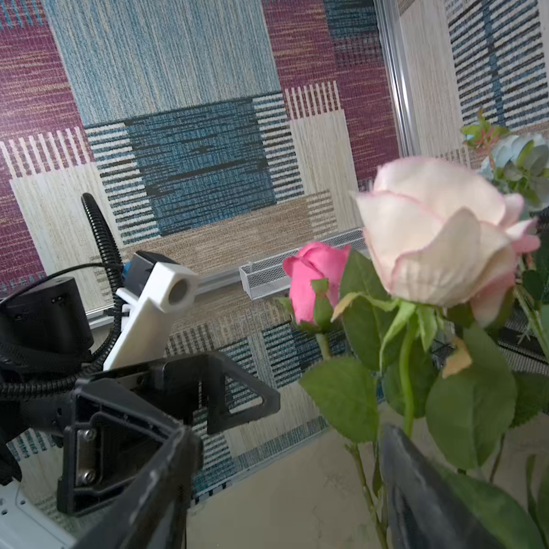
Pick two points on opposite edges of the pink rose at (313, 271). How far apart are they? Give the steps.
Physical span ≈ 5.1 cm
Edges: (307, 321), (318, 242)
Span in pixels = √((318 - 307)² + (321 - 242)²) = 80 px
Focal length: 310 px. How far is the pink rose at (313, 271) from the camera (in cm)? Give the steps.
Depth = focal length · physical span / span in pixels = 310 · 5.1 / 80 = 19.8 cm
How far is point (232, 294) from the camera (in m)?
0.686
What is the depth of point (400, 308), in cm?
13.9
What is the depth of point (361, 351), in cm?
15.0
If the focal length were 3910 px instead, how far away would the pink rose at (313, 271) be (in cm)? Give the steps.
Depth = focal length · physical span / span in pixels = 3910 · 5.1 / 80 = 249.3 cm
